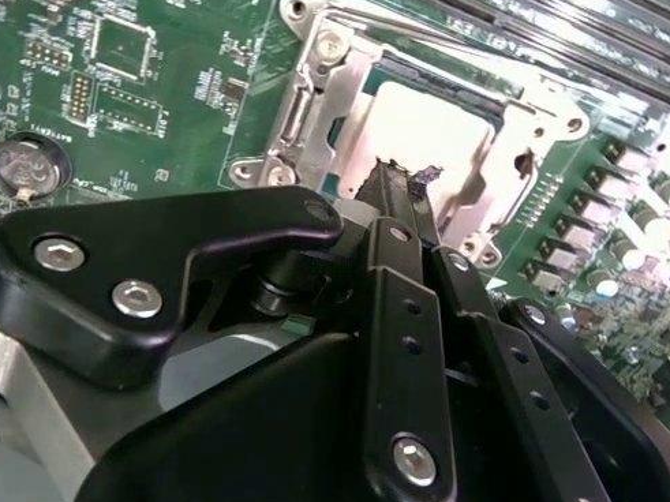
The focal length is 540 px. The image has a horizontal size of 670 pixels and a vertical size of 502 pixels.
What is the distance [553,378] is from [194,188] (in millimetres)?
131

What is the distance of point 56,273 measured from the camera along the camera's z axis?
0.070 m

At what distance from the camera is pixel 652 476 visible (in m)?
0.086

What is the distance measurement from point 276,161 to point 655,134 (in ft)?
0.407

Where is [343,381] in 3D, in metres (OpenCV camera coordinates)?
(0.001, 0.019, 0.080)

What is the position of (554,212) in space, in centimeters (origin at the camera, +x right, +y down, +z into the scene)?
(7.8, -1.4, 18.8)

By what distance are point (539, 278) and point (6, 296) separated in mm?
173

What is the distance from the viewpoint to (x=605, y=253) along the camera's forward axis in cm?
19.7

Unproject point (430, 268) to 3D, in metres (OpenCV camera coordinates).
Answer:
(0.021, 0.004, 0.120)

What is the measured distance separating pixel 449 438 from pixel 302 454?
19mm

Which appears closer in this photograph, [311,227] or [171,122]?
[311,227]

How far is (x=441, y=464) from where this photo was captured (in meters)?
0.065

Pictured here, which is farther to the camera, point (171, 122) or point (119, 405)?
point (171, 122)

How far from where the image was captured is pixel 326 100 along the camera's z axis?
16.1cm

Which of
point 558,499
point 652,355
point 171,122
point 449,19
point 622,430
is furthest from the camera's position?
point 652,355

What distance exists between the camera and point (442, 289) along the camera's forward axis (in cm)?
11.1

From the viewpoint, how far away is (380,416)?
0.220ft

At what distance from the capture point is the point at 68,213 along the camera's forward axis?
80mm

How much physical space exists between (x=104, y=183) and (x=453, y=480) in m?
0.162

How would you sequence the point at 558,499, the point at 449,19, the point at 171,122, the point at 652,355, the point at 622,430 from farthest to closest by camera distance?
1. the point at 652,355
2. the point at 171,122
3. the point at 449,19
4. the point at 622,430
5. the point at 558,499

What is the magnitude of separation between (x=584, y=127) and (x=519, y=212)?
36mm

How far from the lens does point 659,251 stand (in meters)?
0.196
